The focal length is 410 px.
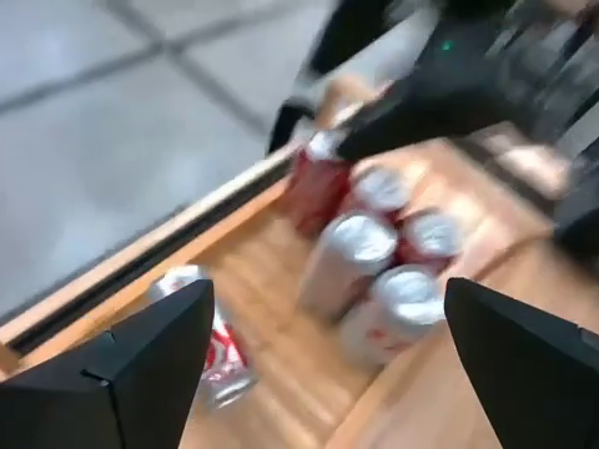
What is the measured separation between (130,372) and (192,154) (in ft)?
5.41

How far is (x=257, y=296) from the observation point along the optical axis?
43.8 cm

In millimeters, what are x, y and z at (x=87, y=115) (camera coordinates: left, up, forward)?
(854, 441, 1620)

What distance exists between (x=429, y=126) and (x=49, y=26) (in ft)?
7.39

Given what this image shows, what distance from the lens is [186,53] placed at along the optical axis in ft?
6.57

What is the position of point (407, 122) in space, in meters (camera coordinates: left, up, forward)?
(-0.055, 0.052, 0.207)

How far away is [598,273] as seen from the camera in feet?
1.88

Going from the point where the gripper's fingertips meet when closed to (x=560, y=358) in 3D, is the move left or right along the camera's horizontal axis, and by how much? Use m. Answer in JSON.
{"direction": "right", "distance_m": 0.034}

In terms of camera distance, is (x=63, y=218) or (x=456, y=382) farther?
(x=63, y=218)

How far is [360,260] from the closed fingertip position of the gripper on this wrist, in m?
0.25

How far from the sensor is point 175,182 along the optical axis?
153.5 cm

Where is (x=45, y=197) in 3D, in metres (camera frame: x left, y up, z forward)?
(0.870, 0.092, 1.369)

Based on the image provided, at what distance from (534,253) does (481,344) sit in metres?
0.57

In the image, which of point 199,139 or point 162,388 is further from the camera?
point 199,139

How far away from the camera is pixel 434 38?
0.19 meters

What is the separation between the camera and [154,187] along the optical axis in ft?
4.91

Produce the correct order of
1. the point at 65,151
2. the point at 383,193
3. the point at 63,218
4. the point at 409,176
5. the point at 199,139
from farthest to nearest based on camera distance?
the point at 199,139
the point at 65,151
the point at 63,218
the point at 409,176
the point at 383,193

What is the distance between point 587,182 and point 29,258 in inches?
56.24

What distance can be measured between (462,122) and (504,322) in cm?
14.4

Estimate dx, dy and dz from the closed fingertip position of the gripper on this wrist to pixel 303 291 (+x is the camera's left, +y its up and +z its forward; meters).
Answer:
(0.005, -0.053, 0.334)

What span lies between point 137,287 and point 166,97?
1.58 m

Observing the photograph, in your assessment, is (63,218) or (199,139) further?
(199,139)

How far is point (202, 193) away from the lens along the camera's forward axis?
1535mm

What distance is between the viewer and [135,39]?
6.464 feet

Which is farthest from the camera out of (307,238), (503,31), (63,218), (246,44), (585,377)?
(246,44)

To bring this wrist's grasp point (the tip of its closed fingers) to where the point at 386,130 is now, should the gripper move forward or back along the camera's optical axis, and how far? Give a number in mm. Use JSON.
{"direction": "forward", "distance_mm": 105}

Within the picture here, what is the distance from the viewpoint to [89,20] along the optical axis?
196.7cm
